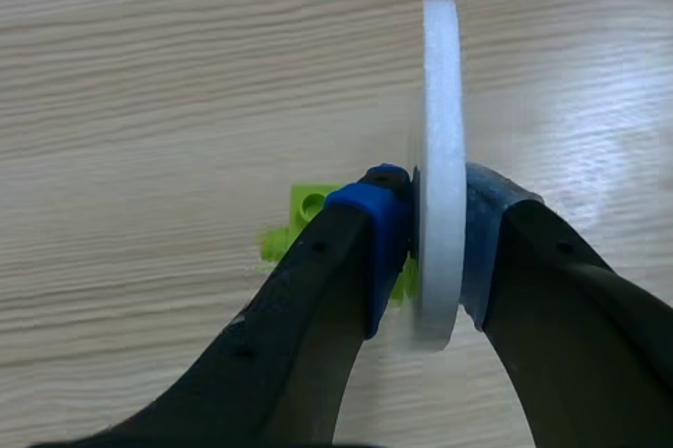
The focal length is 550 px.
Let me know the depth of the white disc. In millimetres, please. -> Roughly 121 millimetres from the viewpoint.
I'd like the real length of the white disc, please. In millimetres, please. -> Best guess, 82 millimetres.
